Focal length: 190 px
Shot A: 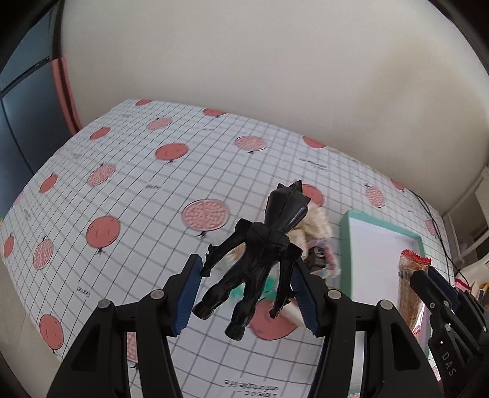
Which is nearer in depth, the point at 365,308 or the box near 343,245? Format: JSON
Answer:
{"result": "point at 365,308"}
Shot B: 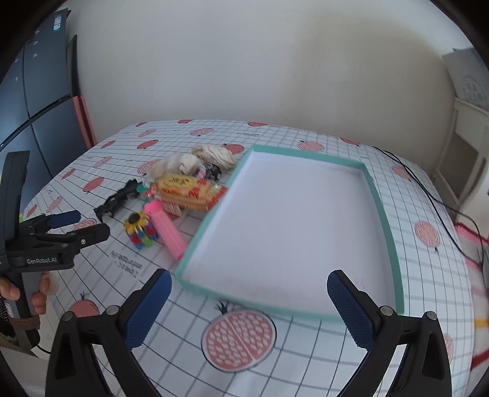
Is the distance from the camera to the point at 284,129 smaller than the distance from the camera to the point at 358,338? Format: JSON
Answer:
{"result": false}
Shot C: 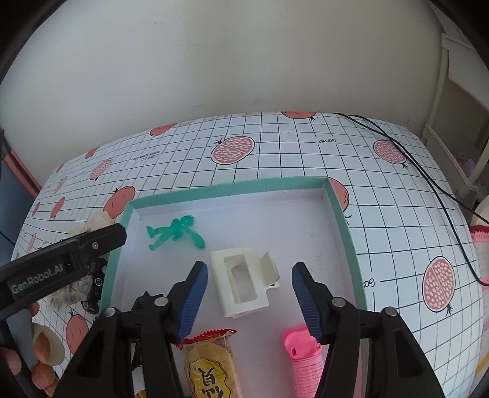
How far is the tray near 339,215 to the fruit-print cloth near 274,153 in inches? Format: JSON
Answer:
{"result_in": 5.4}
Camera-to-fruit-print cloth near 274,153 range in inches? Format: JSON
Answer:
{"result_in": 9.8}
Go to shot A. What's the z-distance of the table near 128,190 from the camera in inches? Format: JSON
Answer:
{"result_in": 11.6}
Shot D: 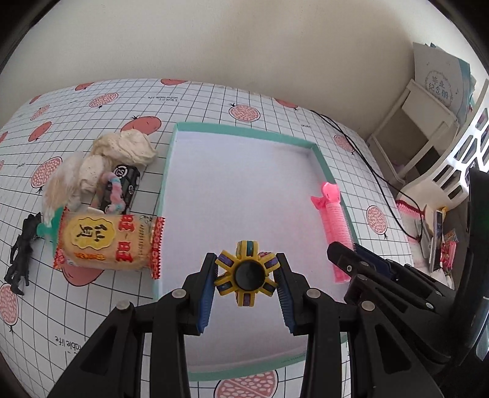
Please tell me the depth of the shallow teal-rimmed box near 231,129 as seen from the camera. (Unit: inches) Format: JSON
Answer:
{"result_in": 10.1}
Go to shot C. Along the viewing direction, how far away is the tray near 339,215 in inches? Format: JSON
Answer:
{"result_in": 5.9}
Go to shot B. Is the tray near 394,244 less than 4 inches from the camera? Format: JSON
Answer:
{"result": false}
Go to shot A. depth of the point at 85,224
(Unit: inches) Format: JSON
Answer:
{"result_in": 9.5}
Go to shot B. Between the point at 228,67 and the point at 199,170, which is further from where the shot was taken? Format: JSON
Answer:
{"result": "point at 228,67"}
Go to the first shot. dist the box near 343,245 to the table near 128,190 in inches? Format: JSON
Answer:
{"result_in": 15.0}
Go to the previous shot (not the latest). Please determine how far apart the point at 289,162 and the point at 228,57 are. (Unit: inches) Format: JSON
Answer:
{"result_in": 10.6}
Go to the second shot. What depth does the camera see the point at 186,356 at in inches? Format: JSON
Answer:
{"result_in": 5.1}
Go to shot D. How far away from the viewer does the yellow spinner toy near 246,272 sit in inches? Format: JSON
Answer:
{"result_in": 3.9}
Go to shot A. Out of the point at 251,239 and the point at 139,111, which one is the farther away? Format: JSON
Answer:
{"result": "point at 139,111"}
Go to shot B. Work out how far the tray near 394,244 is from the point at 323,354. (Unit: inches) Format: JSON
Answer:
{"result_in": 5.7}
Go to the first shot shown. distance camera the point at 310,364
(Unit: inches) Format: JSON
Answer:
{"result_in": 6.6}
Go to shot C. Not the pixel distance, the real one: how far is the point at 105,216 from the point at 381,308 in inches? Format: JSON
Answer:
{"result_in": 13.2}
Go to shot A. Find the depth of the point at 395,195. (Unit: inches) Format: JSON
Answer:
{"result_in": 15.1}
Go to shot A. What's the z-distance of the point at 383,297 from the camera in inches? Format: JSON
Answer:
{"result_in": 8.8}
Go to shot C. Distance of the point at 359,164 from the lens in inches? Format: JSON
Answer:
{"result_in": 8.6}
